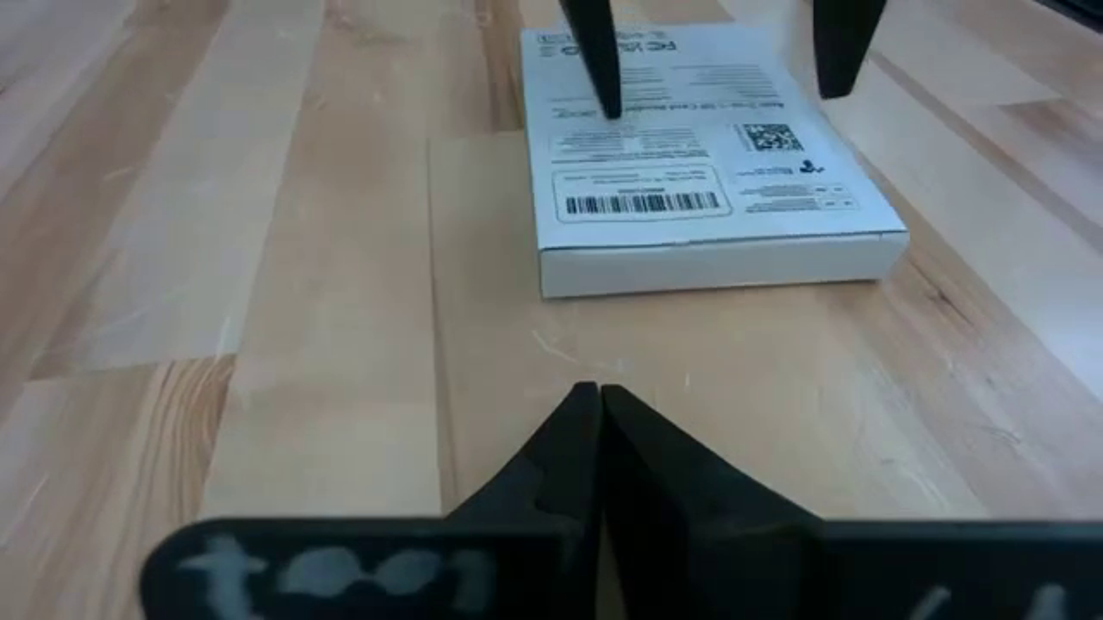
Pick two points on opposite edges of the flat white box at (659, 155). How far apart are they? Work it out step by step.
Actual span ≈ 8.3 cm
Endpoints: (529, 163), (846, 144)
Span in the image = √((846 - 529)² + (163 - 144)²) = 318 px
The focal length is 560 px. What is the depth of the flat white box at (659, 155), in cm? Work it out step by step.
Distance from the camera = focal length × actual span / span in the image = 560 × 8.3 / 318 = 14.6 cm
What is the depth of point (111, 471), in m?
0.110
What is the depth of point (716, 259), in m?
0.128
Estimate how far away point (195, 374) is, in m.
0.120
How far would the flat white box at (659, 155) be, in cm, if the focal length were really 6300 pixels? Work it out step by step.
Distance from the camera = focal length × actual span / span in the image = 6300 × 8.3 / 318 = 164.4 cm
